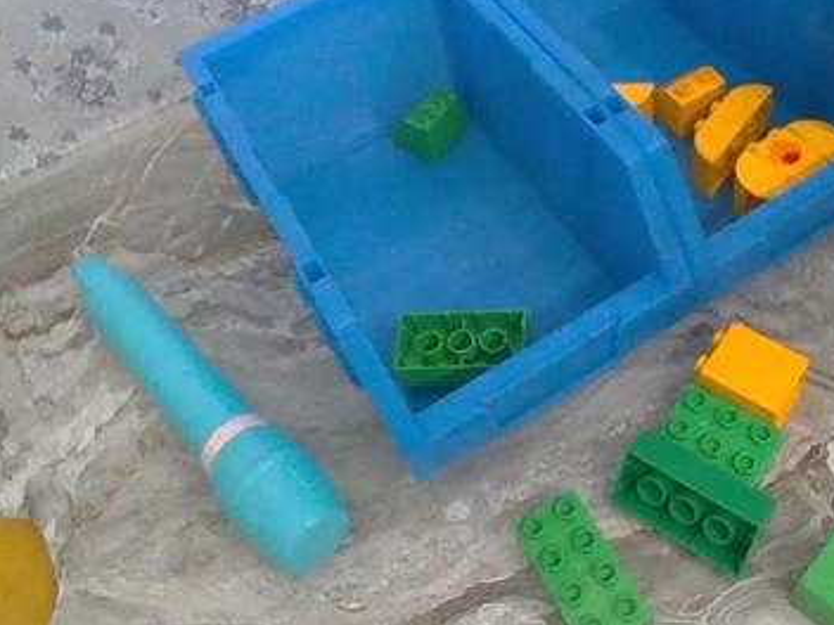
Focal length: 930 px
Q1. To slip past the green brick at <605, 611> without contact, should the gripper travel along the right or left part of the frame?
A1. left

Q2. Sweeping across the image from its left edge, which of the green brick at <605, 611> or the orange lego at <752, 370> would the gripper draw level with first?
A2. the green brick

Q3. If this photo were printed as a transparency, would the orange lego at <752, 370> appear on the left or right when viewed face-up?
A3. right

